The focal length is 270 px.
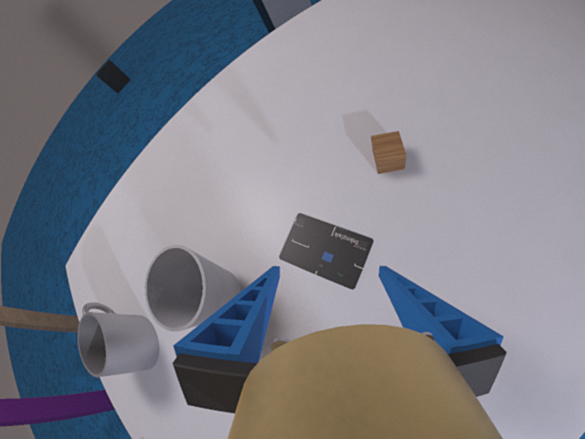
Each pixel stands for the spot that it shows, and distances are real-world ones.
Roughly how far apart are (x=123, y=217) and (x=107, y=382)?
11.26 inches

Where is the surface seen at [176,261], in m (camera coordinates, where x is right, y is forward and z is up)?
(-0.118, 0.252, -0.042)

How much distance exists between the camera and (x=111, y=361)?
0.730 ft

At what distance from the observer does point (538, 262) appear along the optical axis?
0.185 metres

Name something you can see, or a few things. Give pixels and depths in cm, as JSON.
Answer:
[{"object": "cup", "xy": [185, 288], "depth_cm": 27.2}, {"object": "mug", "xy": [121, 339], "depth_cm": 24.5}, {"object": "block", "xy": [388, 152], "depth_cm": 24.1}, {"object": "card", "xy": [326, 251], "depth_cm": 26.4}]

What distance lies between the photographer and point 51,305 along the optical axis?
5.230 ft

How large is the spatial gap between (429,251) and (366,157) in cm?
12.2

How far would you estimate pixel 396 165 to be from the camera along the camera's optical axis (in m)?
0.254

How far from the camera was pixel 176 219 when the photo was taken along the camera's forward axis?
1.128 ft

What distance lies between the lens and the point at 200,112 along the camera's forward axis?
0.398 metres

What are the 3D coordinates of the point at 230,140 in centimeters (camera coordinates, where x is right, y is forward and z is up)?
(-8.6, 35.3, 10.9)

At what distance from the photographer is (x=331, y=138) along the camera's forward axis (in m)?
0.301

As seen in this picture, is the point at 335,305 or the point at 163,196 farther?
the point at 163,196

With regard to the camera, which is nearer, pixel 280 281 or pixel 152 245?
pixel 280 281

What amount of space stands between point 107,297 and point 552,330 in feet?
1.973

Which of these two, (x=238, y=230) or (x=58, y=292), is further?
(x=58, y=292)

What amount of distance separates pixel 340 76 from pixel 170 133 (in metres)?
0.290

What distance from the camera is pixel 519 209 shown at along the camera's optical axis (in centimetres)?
20.6
